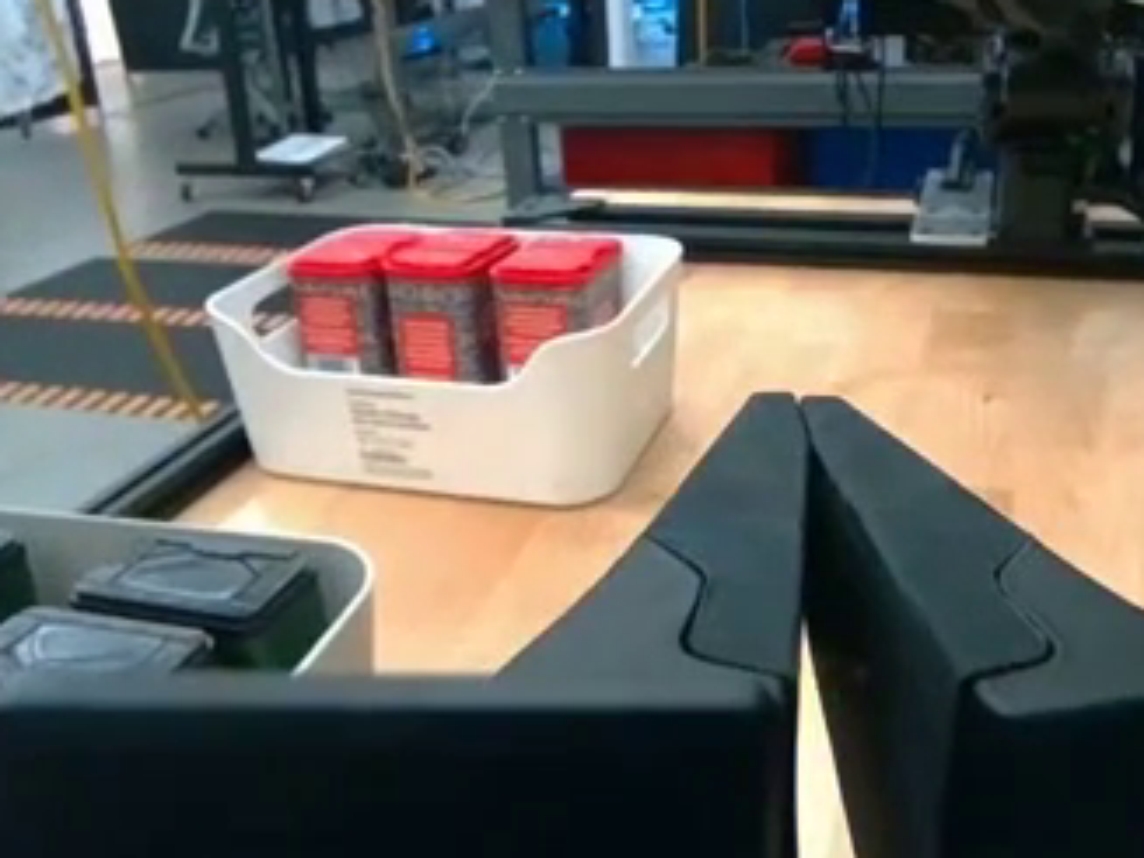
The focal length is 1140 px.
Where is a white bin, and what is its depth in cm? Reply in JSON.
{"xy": [533, 443], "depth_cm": 47.3}
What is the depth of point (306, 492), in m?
0.507
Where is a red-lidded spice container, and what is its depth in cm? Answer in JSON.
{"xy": [442, 267], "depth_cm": 53.2}
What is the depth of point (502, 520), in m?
0.477
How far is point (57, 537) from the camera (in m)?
0.323
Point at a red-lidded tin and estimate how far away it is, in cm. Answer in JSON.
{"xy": [341, 267], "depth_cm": 54.2}
